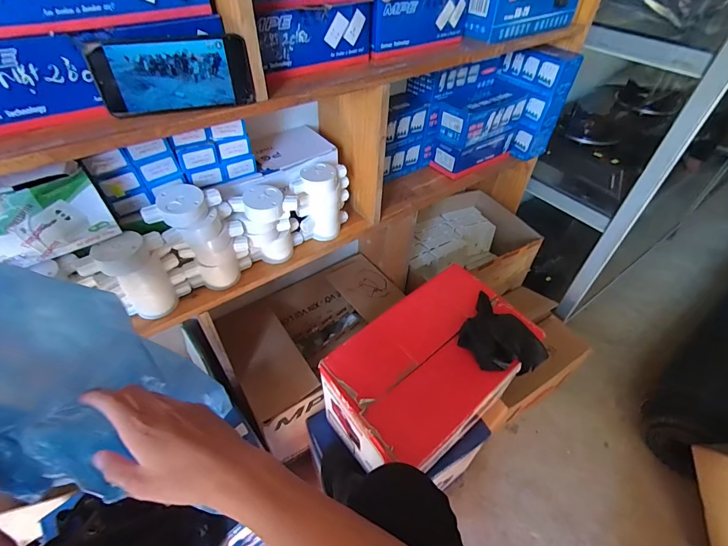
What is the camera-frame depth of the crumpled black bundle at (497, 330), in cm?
66.7
